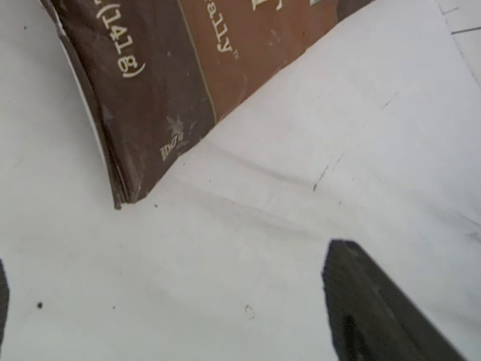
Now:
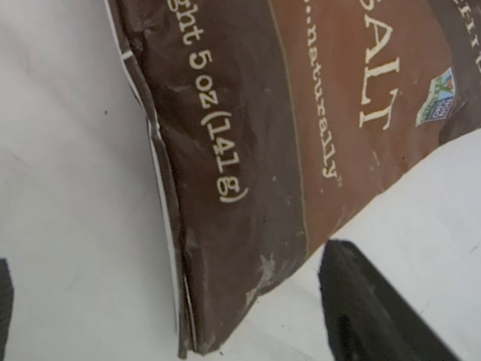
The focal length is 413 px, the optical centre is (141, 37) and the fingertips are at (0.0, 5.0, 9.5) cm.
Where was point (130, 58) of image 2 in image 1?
out of view
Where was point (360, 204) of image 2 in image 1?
[265, 74]
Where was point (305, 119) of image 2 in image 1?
[192, 3]
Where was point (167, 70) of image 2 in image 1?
out of view
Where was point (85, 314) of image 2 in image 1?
[32, 186]
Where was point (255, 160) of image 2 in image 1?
[147, 40]
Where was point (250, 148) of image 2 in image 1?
[142, 31]
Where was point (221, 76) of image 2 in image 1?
out of view
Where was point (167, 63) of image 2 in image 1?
out of view
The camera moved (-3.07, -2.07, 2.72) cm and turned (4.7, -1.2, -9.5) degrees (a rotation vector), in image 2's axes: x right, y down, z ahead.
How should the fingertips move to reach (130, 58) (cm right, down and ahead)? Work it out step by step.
In image 1: out of view, so can't triangulate
Depth by eye ≈ 11.7 cm
Right of the camera = (x - centre x) · depth / focal length = (130 - 141) · 11.7 / 413 = -0.3 cm
Down from the camera = (y - centre y) · depth / focal length = (58 - 37) · 11.7 / 413 = 0.6 cm
Offset = (right, down, depth) - fingertips = (-0.3, 0.6, 11.7) - (0.0, 5.0, 9.5) = (-0.3, -4.4, 2.2) cm
Between the fingers? no
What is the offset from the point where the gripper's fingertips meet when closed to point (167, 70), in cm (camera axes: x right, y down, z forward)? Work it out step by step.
In image 1: out of view, so can't triangulate
Depth by eye ≈ 11.8 cm
Right of the camera = (x - centre x) · depth / focal length = (167 - 141) · 11.8 / 413 = 0.7 cm
Down from the camera = (y - centre y) · depth / focal length = (70 - 37) · 11.8 / 413 = 0.9 cm
Offset = (right, down, depth) - fingertips = (0.7, 0.9, 11.8) - (0.0, 5.0, 9.5) = (0.7, -4.1, 2.3) cm
Between the fingers? no
